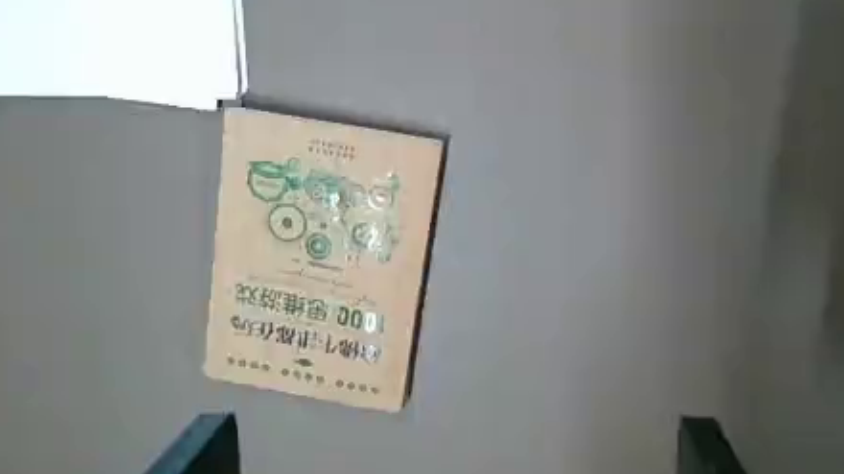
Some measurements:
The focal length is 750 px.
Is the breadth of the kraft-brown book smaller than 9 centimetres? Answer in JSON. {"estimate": false}
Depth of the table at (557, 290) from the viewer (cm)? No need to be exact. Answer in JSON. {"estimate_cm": 60}
